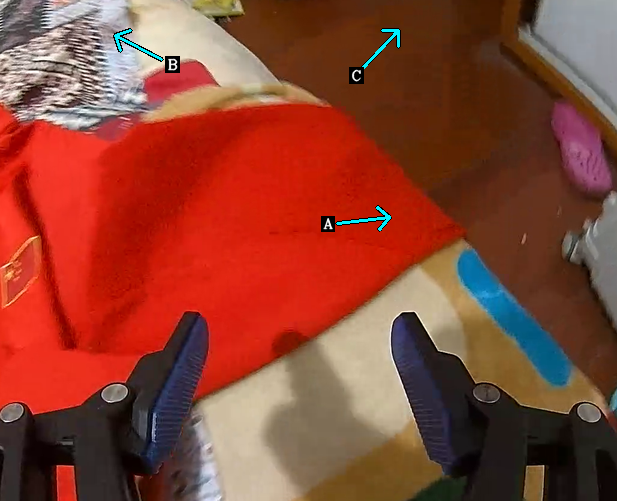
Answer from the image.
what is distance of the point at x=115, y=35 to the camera 14.3 inches
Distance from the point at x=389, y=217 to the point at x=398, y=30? 37.5 inches
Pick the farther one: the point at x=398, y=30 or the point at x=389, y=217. The point at x=398, y=30
